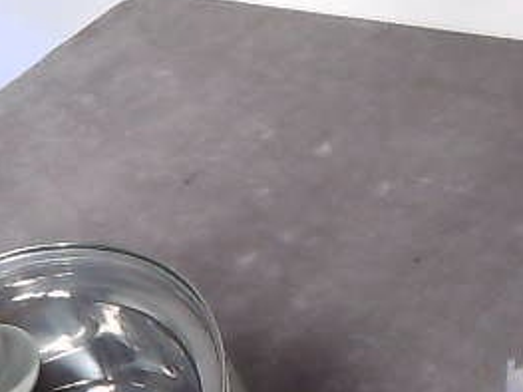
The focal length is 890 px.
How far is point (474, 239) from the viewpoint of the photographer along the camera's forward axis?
26.13 inches

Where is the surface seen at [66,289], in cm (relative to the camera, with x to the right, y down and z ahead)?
(-11.2, 5.4, 50.8)

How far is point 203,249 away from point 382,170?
0.535ft

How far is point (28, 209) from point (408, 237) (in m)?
0.359

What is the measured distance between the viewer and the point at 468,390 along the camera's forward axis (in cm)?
56.0

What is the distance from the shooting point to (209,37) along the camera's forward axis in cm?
101.5

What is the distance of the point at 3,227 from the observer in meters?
0.812

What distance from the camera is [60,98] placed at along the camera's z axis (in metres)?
0.981

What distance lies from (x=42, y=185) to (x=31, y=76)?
0.240 metres

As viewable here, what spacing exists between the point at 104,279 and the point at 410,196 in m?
0.304

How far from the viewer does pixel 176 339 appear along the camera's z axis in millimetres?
480

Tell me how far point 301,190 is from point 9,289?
0.312 metres

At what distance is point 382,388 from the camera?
57.6 centimetres

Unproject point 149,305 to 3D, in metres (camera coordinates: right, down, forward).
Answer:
(-0.062, 0.061, 0.491)

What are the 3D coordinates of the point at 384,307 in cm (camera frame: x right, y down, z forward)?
(8.6, 7.8, 63.1)

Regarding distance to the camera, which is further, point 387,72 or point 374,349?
point 387,72

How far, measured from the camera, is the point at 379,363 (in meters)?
0.593

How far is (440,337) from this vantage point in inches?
23.57

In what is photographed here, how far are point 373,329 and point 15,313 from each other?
24.4 cm
